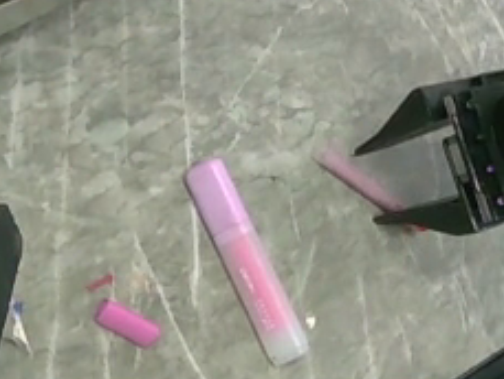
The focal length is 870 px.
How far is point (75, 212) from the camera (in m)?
0.429
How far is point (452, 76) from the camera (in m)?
0.732
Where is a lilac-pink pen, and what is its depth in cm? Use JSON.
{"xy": [221, 208], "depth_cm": 47.2}
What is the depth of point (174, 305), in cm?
44.5
